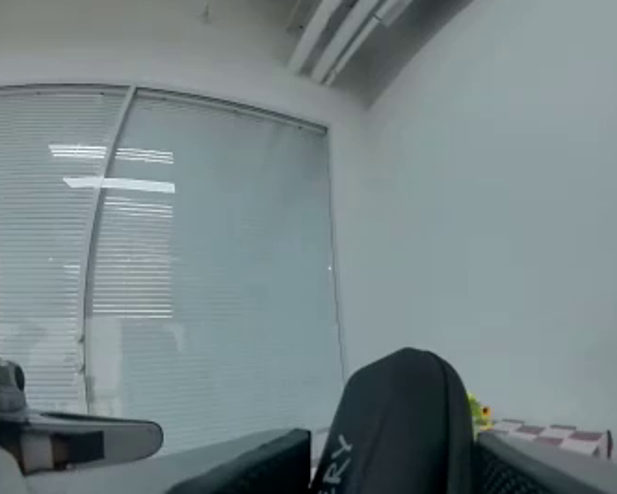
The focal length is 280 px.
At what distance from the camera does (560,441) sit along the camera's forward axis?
0.403 m

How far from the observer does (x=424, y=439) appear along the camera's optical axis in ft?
0.253

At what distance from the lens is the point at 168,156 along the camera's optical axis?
1.289 m

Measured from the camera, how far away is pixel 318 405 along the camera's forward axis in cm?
114.3

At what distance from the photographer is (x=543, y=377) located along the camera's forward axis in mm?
577

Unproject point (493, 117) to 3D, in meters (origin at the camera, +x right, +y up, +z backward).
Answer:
(0.662, 0.526, -0.890)

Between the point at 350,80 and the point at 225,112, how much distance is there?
932 millimetres

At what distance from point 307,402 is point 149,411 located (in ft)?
2.133

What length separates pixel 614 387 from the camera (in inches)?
14.91

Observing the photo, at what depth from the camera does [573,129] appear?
1.947ft

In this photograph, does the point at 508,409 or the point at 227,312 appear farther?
the point at 227,312

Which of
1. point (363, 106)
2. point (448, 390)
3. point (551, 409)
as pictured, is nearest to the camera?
point (448, 390)

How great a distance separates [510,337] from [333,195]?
1113mm

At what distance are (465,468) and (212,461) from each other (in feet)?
0.282

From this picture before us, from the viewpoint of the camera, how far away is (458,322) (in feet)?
3.049

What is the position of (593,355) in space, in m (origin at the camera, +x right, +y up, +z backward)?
(0.741, -0.270, -0.455)

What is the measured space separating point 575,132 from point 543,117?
135 millimetres

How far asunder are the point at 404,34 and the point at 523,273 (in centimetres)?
168.2

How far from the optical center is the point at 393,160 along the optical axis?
1472 millimetres

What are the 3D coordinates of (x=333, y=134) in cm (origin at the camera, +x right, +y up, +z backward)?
(12.8, 67.1, -166.8)

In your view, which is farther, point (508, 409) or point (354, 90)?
point (354, 90)

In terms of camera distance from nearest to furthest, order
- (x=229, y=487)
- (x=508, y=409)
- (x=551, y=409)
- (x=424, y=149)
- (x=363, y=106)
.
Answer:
(x=229, y=487) < (x=551, y=409) < (x=508, y=409) < (x=424, y=149) < (x=363, y=106)

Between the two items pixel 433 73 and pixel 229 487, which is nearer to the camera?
pixel 229 487
